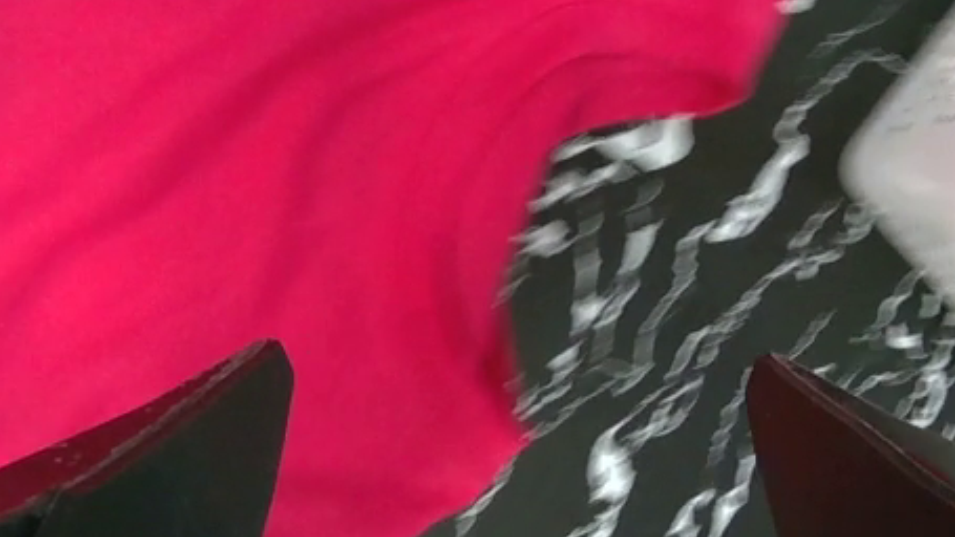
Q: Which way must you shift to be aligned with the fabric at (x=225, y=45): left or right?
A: Relative to the end effector, the fabric at (x=225, y=45) falls on the left.
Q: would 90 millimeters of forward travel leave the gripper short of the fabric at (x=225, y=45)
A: Yes
